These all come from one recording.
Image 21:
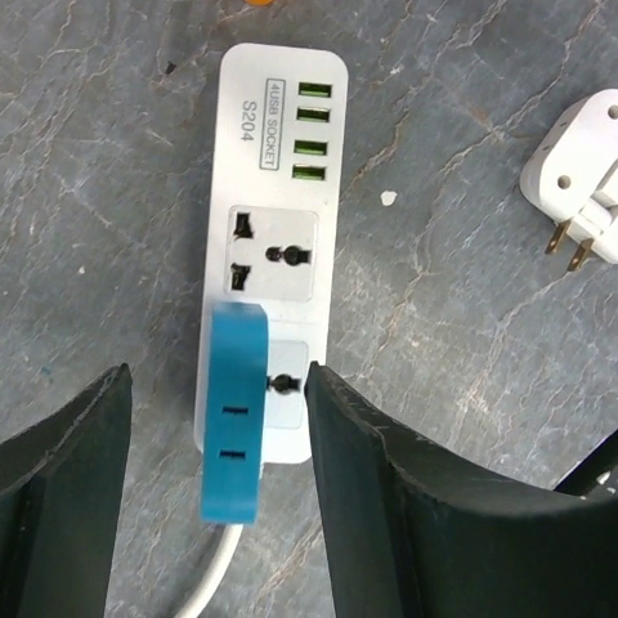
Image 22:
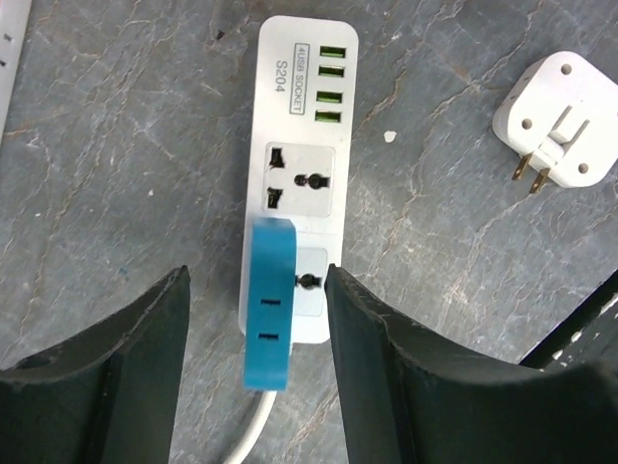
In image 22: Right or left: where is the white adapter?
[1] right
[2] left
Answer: 1
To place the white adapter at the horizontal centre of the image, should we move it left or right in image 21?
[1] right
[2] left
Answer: 2
